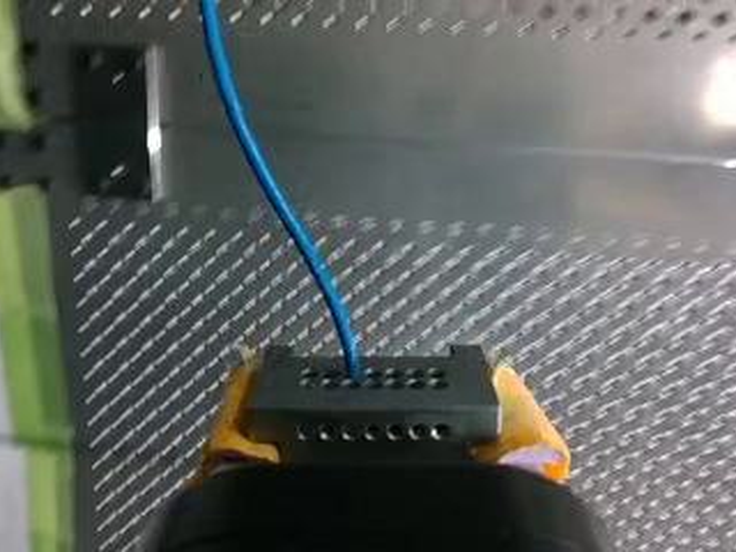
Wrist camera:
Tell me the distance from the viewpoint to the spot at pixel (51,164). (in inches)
19.2 inches
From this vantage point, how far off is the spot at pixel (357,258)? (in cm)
48.5 centimeters
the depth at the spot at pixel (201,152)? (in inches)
18.7 inches
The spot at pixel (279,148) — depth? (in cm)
46.7 centimeters
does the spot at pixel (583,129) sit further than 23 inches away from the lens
no
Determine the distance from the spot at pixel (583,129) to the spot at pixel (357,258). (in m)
0.169 meters
